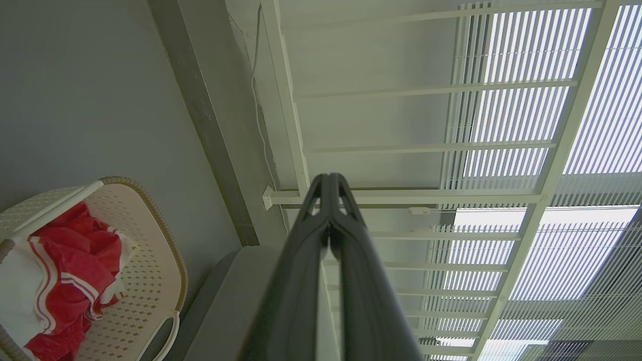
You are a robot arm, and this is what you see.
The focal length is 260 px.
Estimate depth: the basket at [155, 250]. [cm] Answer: Depth: 45.0 cm.
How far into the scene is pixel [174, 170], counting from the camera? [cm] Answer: Its depth is about 62.6 cm.
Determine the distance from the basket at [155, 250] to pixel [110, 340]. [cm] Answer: 14.8 cm
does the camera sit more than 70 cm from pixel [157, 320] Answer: No.
